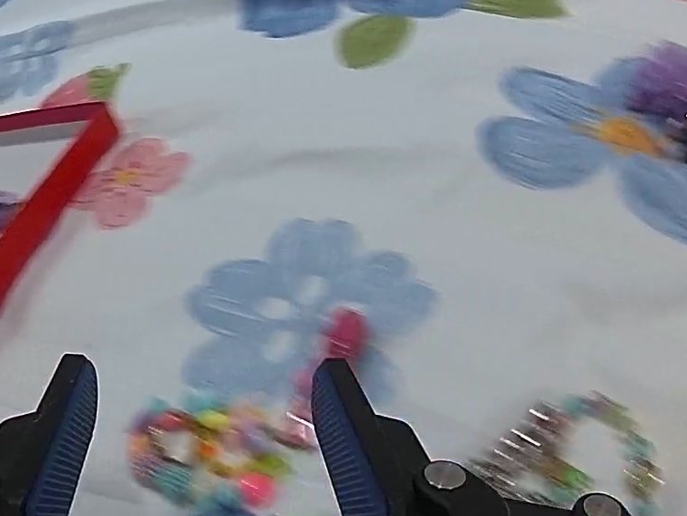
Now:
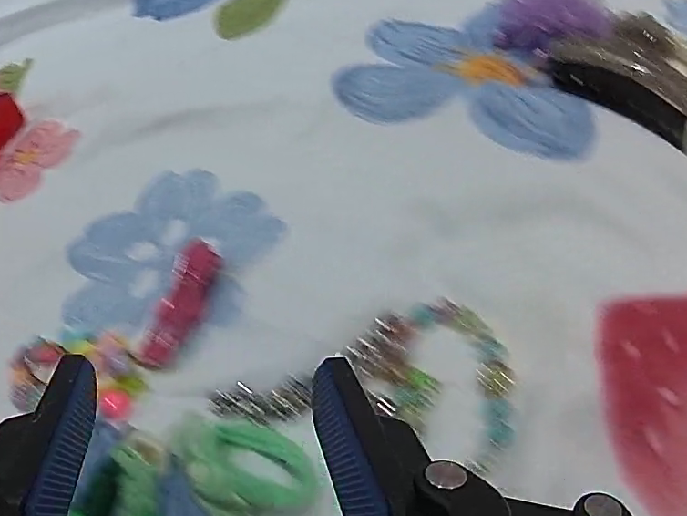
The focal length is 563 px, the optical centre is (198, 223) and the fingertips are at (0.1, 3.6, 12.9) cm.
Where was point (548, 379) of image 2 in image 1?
out of view
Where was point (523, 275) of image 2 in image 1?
[669, 370]
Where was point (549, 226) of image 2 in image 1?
out of view
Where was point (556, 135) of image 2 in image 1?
out of view
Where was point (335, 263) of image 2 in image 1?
[489, 343]
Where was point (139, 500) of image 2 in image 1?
out of view
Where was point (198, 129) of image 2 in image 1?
[329, 170]
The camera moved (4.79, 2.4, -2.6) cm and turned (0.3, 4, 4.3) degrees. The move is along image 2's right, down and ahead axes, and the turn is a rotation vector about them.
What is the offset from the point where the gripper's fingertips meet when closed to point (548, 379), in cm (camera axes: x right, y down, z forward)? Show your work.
In image 1: out of view, so can't triangulate
Estimated depth ~ 16.0 cm
Right of the camera ~ 11.9 cm
Down from the camera ~ 5.3 cm
From the fingertips = (right, down, depth) - fingertips = (11.9, 5.3, 16.0) - (0.1, 3.6, 12.9) = (11.8, 1.7, 3.1) cm
Between the fingers? no
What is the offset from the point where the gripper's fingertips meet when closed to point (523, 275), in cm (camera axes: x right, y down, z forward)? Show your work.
In image 1: (669, 370)
Lens distortion: too large to triangulate
Estimated depth ~ 19.4 cm
Right of the camera ~ 12.8 cm
Down from the camera ~ 2.0 cm
From the fingertips = (right, down, depth) - fingertips = (12.8, 2.0, 19.4) - (0.1, 3.6, 12.9) = (12.7, -1.6, 6.5) cm
Between the fingers? no
